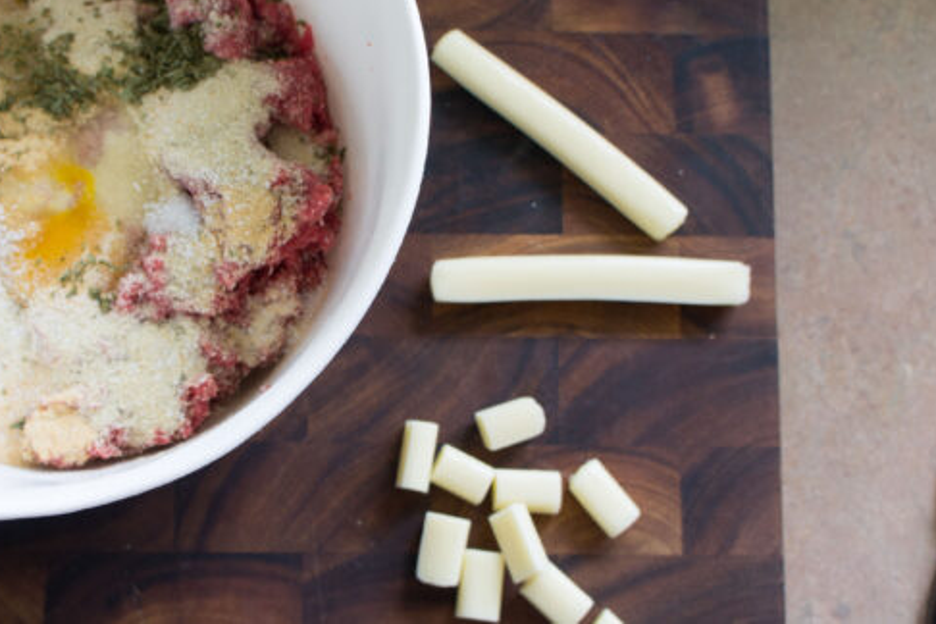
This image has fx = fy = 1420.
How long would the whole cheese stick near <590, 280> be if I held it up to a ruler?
115 mm
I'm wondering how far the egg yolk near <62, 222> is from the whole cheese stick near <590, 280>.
189 mm
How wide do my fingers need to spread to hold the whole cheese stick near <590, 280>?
15 mm
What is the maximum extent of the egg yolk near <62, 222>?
40 mm
